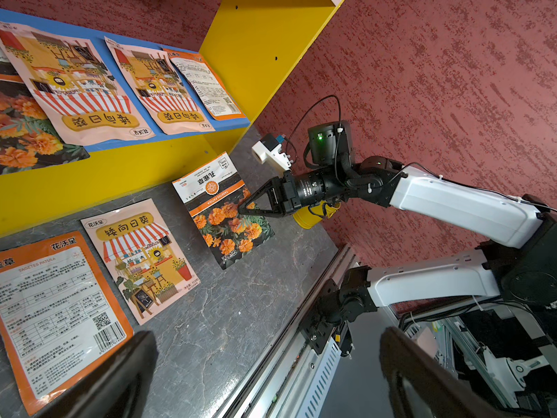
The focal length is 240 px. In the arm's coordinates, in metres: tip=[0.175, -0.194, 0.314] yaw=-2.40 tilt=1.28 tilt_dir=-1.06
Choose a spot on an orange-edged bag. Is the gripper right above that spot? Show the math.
Orange-edged bag: at (41, 283)
Spot straight below the gripper: (109, 402)
Error right in the image ≈ -0.121 m
Error up in the image ≈ 0.104 m
Image right, in the arm's axes = (cos(yaw), sin(yaw)) = (cos(-2.40), sin(-2.40)) = (-0.737, -0.675)
Image up, in the arm's axes = (-sin(yaw), cos(yaw)) = (0.675, -0.737)
Move = error right × image right + error up × image up = -0.121 × (-0.737, -0.675) + 0.104 × (0.675, -0.737) = (0.159, 0.005) m
Goal = tip + move = (0.175, -0.194) + (0.159, 0.005) = (0.334, -0.189) m
Length of the move = √(0.159² + 0.005²) = 0.159 m
Lined up (within 0.02 m)? 0.159 ≥ 0.02, so no
